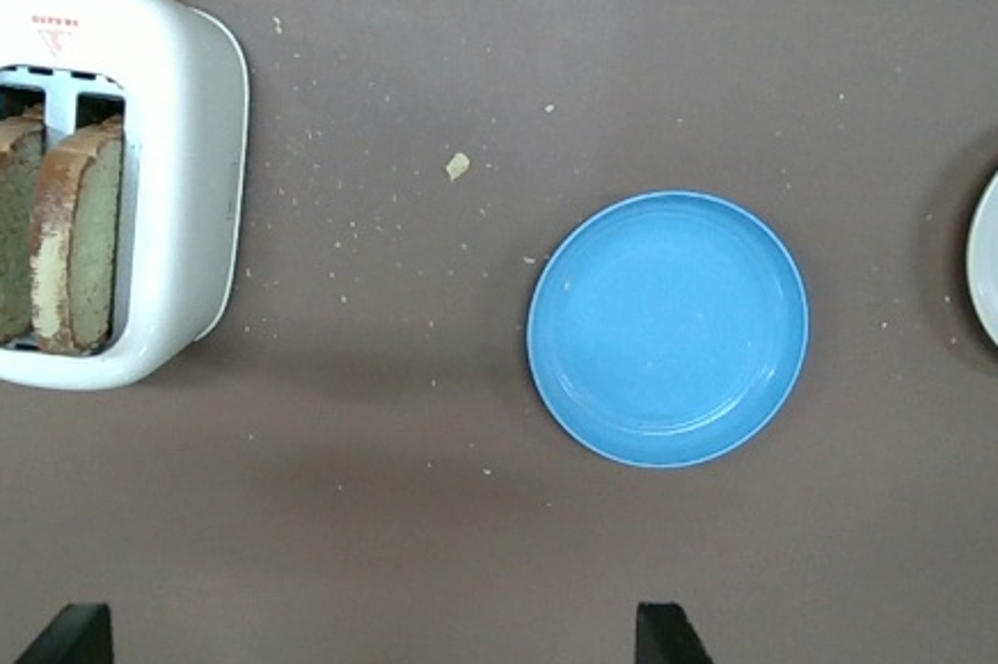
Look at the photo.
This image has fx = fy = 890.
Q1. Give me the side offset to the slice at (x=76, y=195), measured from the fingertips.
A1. Left by 15.0 centimeters

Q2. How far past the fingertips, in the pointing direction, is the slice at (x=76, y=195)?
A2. 23.9 centimeters

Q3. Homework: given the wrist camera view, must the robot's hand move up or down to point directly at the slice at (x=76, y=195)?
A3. Up

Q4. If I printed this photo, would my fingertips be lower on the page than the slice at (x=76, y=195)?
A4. Yes

